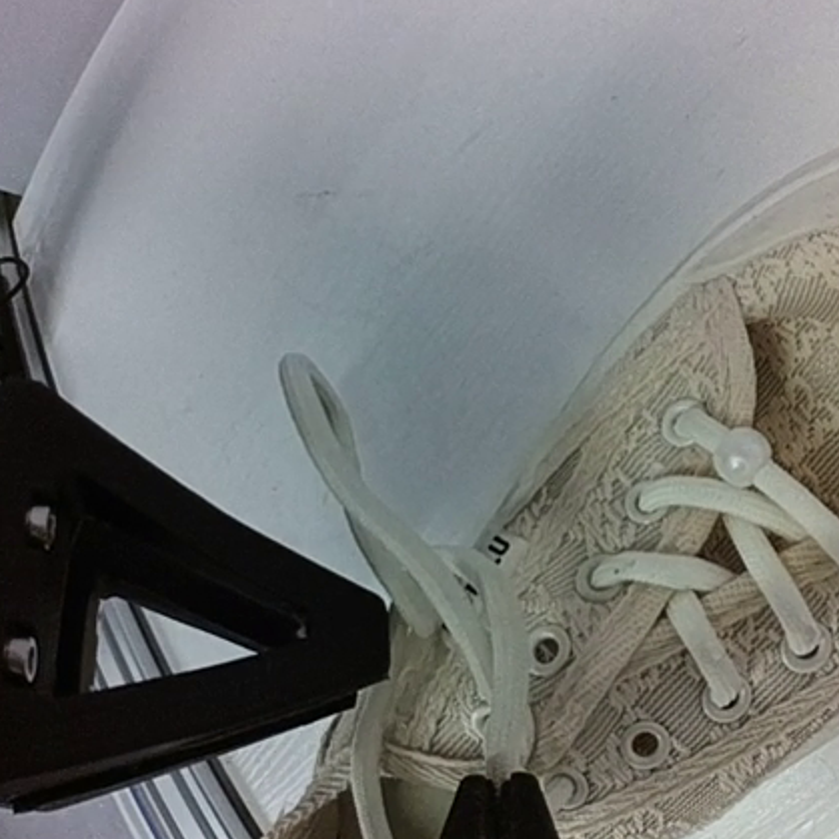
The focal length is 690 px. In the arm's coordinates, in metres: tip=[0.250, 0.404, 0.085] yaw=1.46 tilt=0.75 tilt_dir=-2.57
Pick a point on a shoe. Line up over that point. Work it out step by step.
Shoe: pixel (713, 657)
Going straight down, the gripper lands at: (575, 754)
Offset right in the image ~ 0.022 m
Offset up in the image ~ 0.018 m
Image right, in the arm's axes = (cos(yaw), sin(yaw)) = (cos(1.46), sin(1.46)) = (0.111, 0.994)
Image up, in the arm's axes = (-sin(yaw), cos(yaw)) = (-0.994, 0.111)
Move = offset right * image right + offset up * image up = 0.022 * (0.111, 0.994) + 0.018 * (-0.994, 0.111) = (-0.015, 0.024) m
New position = tip + move = (0.250, 0.404) + (-0.015, 0.024) = (0.235, 0.428) m
Length of the move = sqrt((-0.015)**2 + 0.024**2) = 0.028 m
Lined up before moving (within 0.02 m)? 0.028 >= 0.02, so no
